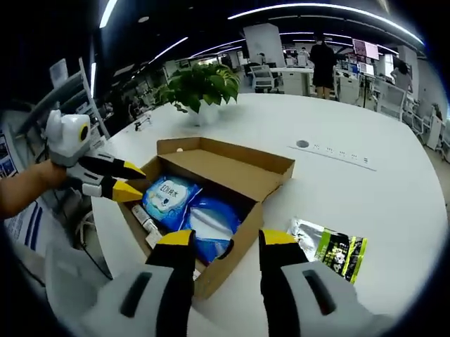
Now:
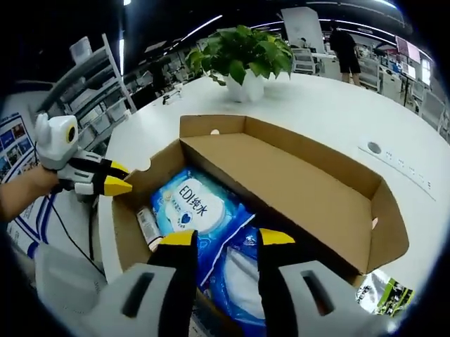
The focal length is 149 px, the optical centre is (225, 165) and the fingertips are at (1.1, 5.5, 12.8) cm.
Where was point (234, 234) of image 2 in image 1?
[192, 199]
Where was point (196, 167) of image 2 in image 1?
[170, 173]
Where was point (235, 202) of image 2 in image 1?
[192, 185]
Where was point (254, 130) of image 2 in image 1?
[206, 146]
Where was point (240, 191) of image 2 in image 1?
[194, 177]
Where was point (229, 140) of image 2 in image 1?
[190, 153]
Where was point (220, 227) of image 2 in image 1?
[185, 199]
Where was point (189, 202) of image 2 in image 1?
[167, 192]
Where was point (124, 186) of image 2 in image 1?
[133, 193]
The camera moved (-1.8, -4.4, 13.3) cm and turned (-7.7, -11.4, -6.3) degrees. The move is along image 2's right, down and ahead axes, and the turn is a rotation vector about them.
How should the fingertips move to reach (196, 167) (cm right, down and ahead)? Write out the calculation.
Same point in image 1: (170, 173)
Lens distortion: small
Without the rotation = (170, 173) rotated by (7.7, 11.4, 6.3) degrees = (202, 149)
Shift in y = 149 − 167 = -18 px
Pixels from centre = 149 − 165 = -16 px
Depth = (focal length × move down − pixels from centre × move ahead) / shift = (149 × (-4.4) − (-16) × 13.3) / (-18) = (-655.6 − (-212.8)) / (-18) = -442.8 / (-18) = 24.6 cm
Right of the camera = (x − centre x) × depth / focal length = (196 − 225) × 24.6 / 149 = -4.8 cm
Down from the camera = (y − centre y) × depth / focal length = (167 − 165) × 24.6 / 149 = 0.3 cm
From the fingertips = (right, down, depth) − fingertips = (-4.8, 0.3, 24.6) − (1.1, 5.5, 12.8) = (-5.9, -5.2, 11.8) cm
Between the fingers? no
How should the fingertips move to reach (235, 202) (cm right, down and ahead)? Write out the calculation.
Same point in image 1: (192, 185)
Lens distortion: small
Without the rotation = (192, 185) rotated by (7.7, 11.4, 6.3) degrees = (221, 163)
Shift in y = 163 − 202 = -39 px
Pixels from centre = 163 − 165 = -2 px
Depth = (focal length × move down − pixels from centre × move ahead) / shift = (149 × (-4.4) − (-2) × 13.3) / (-39) = (-655.6 − (-26.6)) / (-39) = -629 / (-39) = 16.1 cm
Right of the camera = (x − centre x) × depth / focal length = (235 − 225) × 16.1 / 149 = 1.1 cm
Down from the camera = (y − centre y) × depth / focal length = (202 − 165) × 16.1 / 149 = 4.0 cm
From the fingertips = (right, down, depth) − fingertips = (1.1, 4.0, 16.1) − (1.1, 5.5, 12.8) = (0.0, -1.5, 3.3) cm
Between the fingers? no
